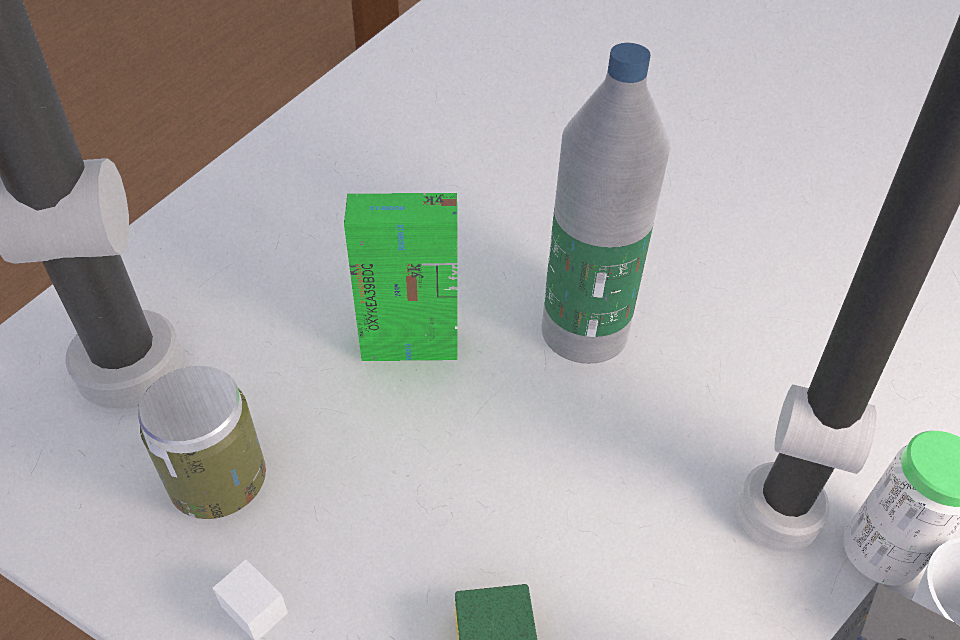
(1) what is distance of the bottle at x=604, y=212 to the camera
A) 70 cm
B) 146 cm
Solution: A)
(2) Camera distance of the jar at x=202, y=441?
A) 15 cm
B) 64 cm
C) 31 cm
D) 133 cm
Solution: B)
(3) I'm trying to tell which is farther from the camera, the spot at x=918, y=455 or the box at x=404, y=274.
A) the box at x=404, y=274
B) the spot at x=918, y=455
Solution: A)
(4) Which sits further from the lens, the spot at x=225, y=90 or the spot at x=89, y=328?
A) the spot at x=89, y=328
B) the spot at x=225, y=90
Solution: B)
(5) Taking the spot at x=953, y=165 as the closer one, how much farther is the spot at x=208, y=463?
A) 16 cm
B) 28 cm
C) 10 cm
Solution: A)
